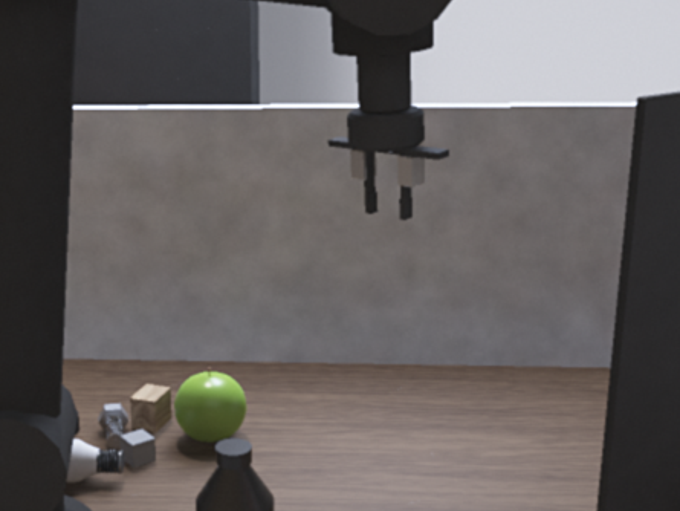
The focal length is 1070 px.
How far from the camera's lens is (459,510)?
109.9 centimetres

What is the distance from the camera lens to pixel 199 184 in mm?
1516

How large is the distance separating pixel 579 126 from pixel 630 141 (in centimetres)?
7.1

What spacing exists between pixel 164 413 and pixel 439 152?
21.69 inches

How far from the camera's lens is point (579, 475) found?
3.861ft

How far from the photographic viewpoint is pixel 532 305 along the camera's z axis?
1567 millimetres

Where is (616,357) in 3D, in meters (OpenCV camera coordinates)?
(0.198, 0.073, 0.792)

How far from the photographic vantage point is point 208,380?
3.979 ft

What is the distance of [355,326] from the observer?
1577mm

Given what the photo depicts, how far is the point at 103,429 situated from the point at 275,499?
10.04 inches

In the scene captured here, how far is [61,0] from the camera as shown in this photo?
0.827 meters

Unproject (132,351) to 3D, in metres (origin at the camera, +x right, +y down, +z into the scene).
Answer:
(-0.312, 0.143, 1.590)

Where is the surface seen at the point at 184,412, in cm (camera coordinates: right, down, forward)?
(-17.6, 17.7, 120.0)

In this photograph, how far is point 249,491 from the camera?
0.863m

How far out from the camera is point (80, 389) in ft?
4.487
